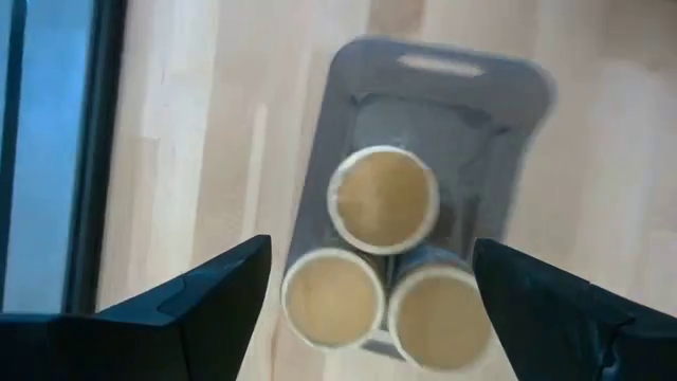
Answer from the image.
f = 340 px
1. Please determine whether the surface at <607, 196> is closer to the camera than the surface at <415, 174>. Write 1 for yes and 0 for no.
0
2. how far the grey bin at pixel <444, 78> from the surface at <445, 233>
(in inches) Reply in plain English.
Just about 4.8 inches.
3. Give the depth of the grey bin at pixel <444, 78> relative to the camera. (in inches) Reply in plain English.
9.8 inches, roughly.
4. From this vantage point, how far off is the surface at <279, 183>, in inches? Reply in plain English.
Maybe 12.1 inches.
